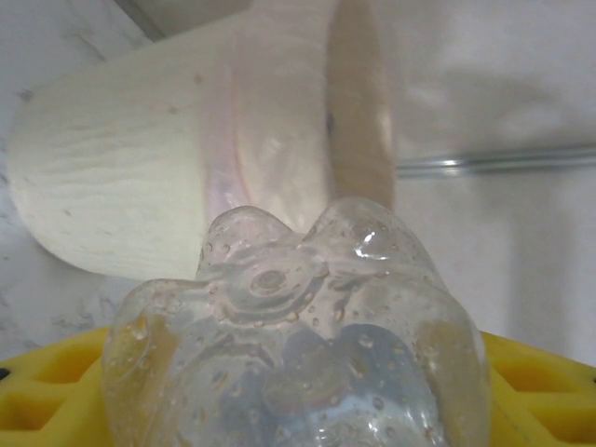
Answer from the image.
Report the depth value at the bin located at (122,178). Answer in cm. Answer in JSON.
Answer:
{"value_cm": 25.2}
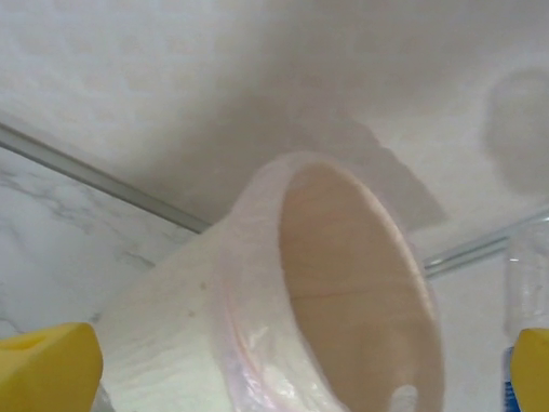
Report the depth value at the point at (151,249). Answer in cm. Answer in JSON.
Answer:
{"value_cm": 58.7}
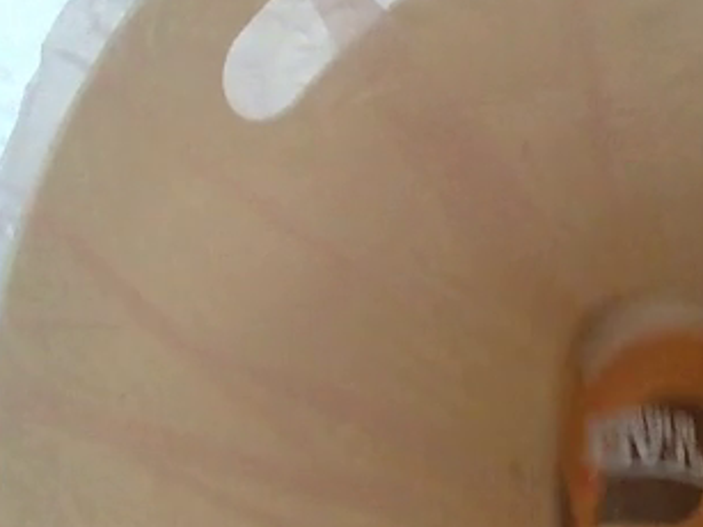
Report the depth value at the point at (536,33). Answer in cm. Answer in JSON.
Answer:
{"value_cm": 27.2}
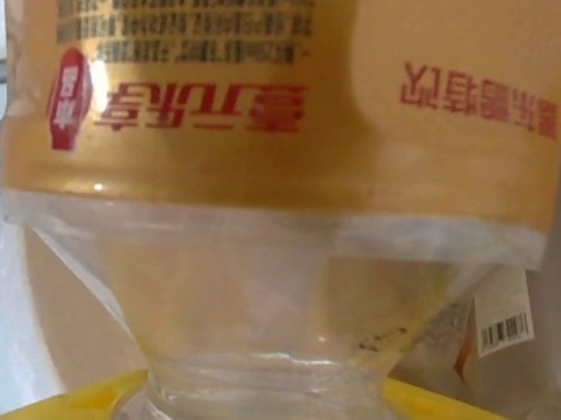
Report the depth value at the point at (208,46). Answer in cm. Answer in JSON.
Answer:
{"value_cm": 5.7}
